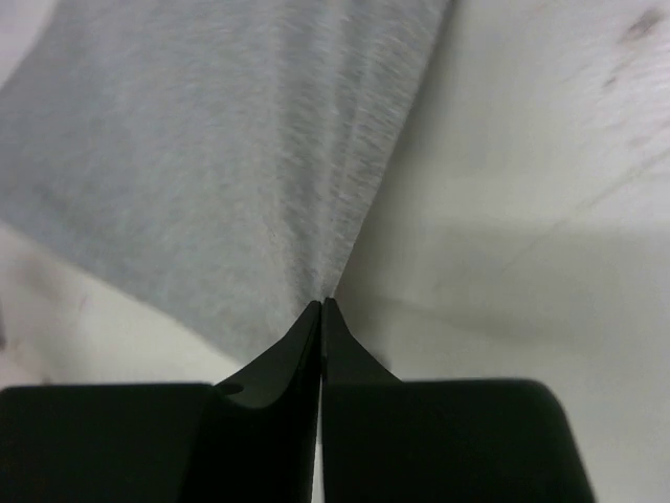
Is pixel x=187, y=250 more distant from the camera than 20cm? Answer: Yes.
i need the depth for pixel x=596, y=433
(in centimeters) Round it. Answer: I'd say 16cm.
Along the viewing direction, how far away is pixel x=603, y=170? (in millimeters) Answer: Approximately 143mm.
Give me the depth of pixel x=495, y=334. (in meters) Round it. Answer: It's 0.17m away.
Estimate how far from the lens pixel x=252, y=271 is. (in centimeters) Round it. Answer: 25cm, roughly.
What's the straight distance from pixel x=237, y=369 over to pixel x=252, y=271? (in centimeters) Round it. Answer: approx 7cm
